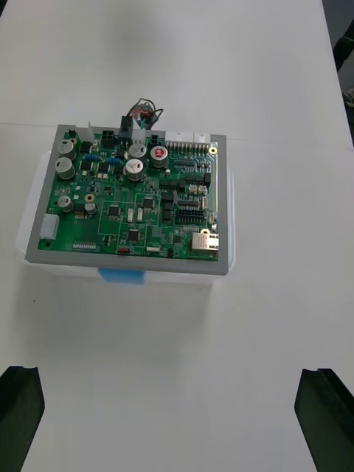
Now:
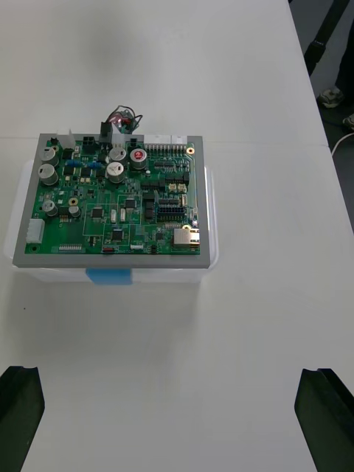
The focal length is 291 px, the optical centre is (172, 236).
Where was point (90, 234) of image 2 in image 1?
[105, 232]
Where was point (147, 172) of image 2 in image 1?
[167, 171]
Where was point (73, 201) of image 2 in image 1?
[89, 198]
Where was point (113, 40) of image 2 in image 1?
[135, 28]
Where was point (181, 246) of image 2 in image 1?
[199, 251]
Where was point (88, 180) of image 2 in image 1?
[105, 176]
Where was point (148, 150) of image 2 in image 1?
[169, 147]
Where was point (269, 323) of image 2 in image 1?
[281, 332]
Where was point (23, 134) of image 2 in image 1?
[40, 122]
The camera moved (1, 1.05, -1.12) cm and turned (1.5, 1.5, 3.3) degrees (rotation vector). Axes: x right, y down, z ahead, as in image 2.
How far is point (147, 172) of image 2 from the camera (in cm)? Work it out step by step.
Same point in image 1: (167, 171)
Lens distortion: small
Without the rotation = (167, 171) rotated by (-1.5, -1.5, -3.3) degrees = (156, 180)
Parallax in x = 156 - 147 = 9 px, too small to triangulate
Estimated depth ≈ 31.4 cm
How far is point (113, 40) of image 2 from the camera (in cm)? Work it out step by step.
Same point in image 1: (135, 28)
Lens distortion: small
Without the rotation = (135, 28) rotated by (-1.5, -1.5, -3.3) degrees = (116, 41)
Parallax in x = 116 - 113 = 3 px, too small to triangulate
Estimated depth ≈ 63.2 cm
